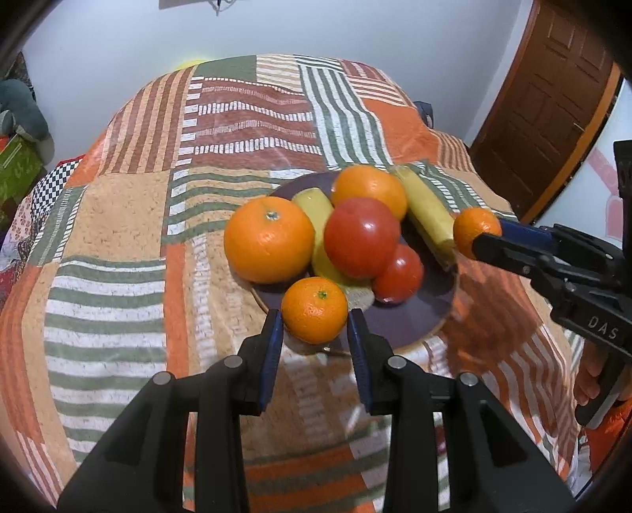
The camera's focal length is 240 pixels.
- In the frame, is the banana at column 427, row 208 to the right or to the left of the small mandarin at column 313, row 310? Format: JSON
- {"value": "right"}
- relative to the striped patchwork cloth at column 118, row 220, is the banana at column 427, row 208 left or right in the picture? Format: JSON
- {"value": "right"}
- The dark purple plate at column 418, row 315 is where the yellow-green fruit at column 313, row 205 has to end up. Which way does it move, left or right? Format: JSON
- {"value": "right"}
- In the image, to move the small mandarin at column 313, row 310 to the banana at column 427, row 208, is the direction down or up? Format: JSON
- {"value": "up"}
